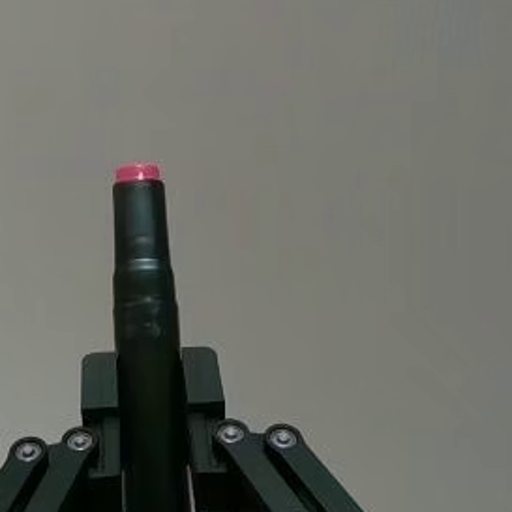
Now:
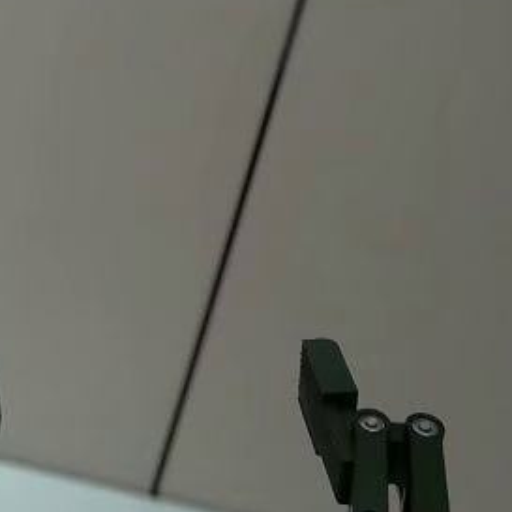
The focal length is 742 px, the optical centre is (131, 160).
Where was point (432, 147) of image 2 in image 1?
out of view
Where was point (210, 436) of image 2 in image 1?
out of view
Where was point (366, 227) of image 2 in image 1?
out of view
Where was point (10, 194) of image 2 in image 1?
out of view
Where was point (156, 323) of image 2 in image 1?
out of view
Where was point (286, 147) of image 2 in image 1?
out of view
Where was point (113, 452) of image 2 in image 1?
out of view
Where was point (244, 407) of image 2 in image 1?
out of view
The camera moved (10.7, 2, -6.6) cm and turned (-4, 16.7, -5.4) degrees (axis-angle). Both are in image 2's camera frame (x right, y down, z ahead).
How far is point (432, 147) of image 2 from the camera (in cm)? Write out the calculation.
In image 1: out of view, so can't triangulate
Estimated depth ≈ 31.8 cm
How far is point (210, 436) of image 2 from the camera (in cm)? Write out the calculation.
In image 1: out of view, so can't triangulate
Estimated depth ≈ 38.2 cm
